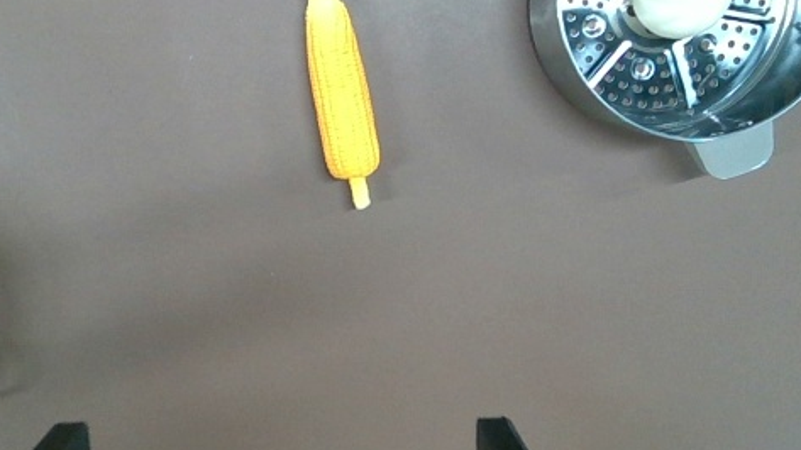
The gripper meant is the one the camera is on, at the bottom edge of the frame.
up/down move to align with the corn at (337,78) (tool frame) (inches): 4.3 up
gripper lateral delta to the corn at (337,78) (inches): 0.9 to the right
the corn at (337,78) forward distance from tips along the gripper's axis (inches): 16.1
